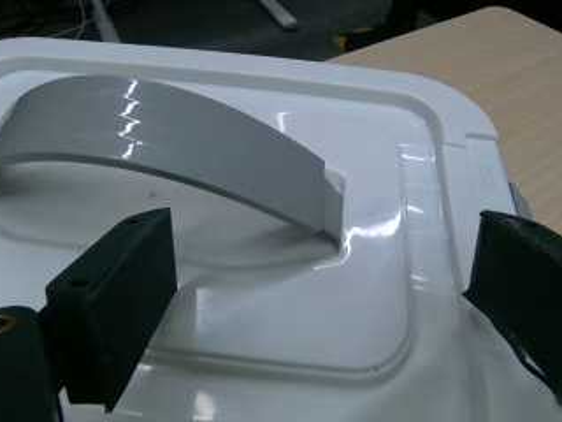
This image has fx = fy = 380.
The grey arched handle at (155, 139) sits eleven centimetres from the camera.
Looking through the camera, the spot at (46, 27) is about one hundred seventy-three centimetres away.
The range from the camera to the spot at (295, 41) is one hundred seventy centimetres.
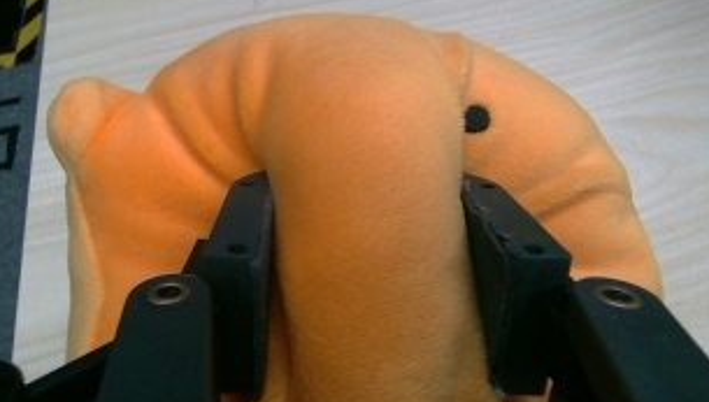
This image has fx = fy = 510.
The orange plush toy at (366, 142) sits nine centimetres from the camera.
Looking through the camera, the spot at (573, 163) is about twelve centimetres away.
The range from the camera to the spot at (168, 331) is six centimetres.
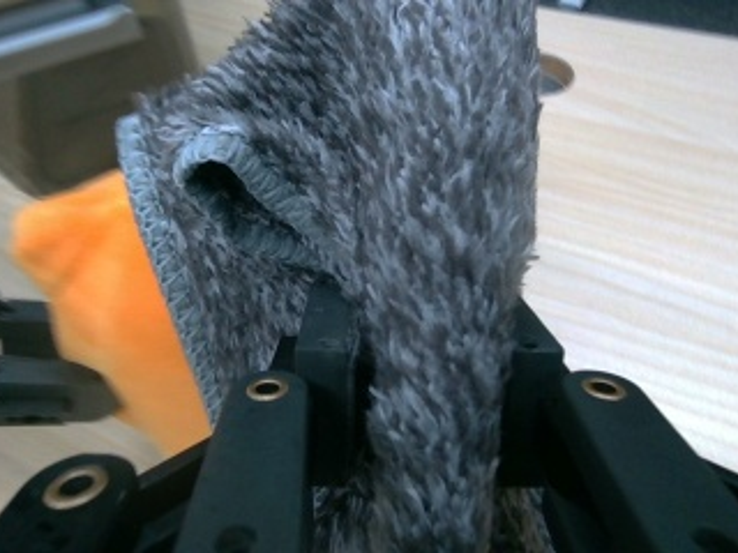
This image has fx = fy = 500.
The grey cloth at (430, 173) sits seven centimetres from the camera.
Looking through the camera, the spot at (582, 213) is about twenty-seven centimetres away.
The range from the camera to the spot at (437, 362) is seven centimetres.
